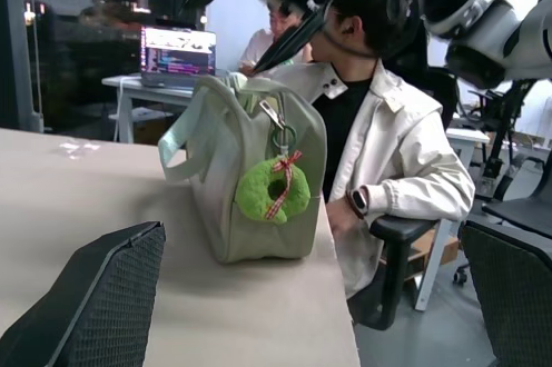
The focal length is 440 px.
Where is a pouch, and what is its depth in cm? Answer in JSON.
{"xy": [220, 175], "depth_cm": 37.7}
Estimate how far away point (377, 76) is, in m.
0.92
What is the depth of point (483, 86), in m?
0.43
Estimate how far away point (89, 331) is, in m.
0.06
